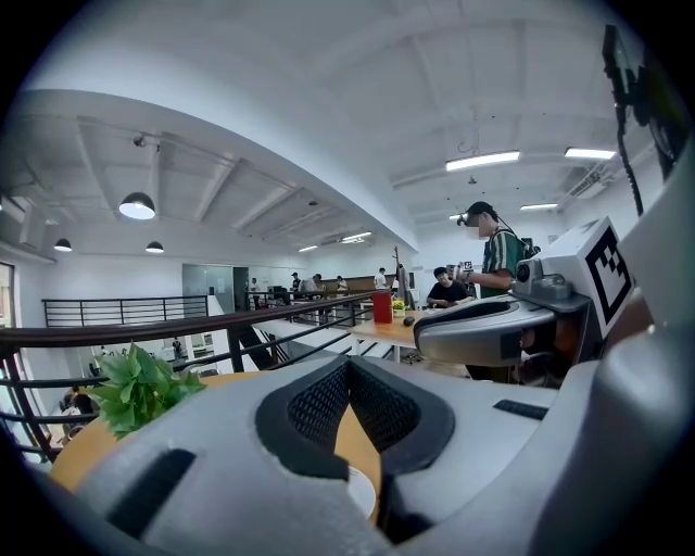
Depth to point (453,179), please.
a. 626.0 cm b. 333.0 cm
b
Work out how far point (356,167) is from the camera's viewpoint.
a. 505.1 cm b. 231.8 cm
b
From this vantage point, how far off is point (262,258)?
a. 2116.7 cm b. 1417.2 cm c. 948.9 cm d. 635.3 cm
d
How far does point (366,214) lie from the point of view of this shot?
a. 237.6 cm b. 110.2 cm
a
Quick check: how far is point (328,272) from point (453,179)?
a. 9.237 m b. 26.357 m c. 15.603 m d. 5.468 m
d
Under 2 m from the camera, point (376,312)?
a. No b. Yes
b
